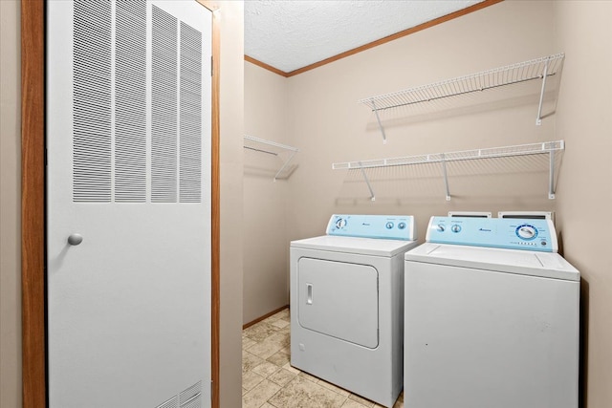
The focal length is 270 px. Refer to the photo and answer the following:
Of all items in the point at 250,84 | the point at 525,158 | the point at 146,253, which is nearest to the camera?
the point at 146,253

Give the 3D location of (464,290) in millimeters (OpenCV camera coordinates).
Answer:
(770, 423, 1337)

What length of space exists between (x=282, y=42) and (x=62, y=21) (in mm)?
2002

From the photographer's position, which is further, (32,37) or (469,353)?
(469,353)

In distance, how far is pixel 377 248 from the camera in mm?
1724

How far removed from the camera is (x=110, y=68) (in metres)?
0.91

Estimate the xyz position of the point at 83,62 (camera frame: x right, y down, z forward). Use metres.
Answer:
(-0.69, -0.44, 0.85)

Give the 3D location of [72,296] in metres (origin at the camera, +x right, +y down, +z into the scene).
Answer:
(-0.71, 0.28, 0.83)

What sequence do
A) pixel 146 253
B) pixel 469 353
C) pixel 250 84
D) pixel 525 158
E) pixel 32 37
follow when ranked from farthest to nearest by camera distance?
pixel 250 84, pixel 525 158, pixel 469 353, pixel 146 253, pixel 32 37

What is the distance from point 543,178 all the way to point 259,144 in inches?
90.7

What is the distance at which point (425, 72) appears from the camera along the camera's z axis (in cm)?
224

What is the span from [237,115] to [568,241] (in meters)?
1.80

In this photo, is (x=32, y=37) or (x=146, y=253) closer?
(x=32, y=37)

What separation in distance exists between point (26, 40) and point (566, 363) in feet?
7.12

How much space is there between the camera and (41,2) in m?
0.78

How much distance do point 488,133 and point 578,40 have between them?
82cm

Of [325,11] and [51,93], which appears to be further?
[325,11]

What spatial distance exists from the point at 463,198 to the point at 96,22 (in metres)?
2.29

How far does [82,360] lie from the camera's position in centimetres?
86

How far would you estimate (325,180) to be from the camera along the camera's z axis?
2.85 metres

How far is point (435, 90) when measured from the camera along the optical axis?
7.18ft

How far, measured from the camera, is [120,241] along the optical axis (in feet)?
3.10

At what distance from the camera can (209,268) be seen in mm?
1261
